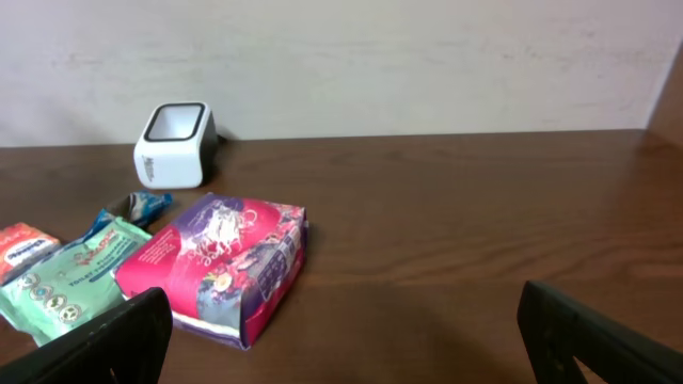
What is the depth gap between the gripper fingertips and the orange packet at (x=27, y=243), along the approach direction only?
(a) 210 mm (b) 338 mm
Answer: (a) 210 mm
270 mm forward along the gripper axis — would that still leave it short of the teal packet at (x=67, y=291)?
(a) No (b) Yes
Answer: (a) No
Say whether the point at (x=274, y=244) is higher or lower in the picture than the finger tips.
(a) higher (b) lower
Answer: (a) higher
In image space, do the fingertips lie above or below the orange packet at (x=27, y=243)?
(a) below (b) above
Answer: (a) below
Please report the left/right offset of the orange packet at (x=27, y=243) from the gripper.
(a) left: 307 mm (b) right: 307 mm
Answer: (a) left: 307 mm
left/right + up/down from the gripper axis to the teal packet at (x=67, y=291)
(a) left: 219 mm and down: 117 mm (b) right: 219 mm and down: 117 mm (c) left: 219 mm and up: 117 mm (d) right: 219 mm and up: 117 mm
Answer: (a) left: 219 mm and down: 117 mm
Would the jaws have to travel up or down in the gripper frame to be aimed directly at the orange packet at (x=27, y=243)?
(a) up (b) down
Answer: (b) down
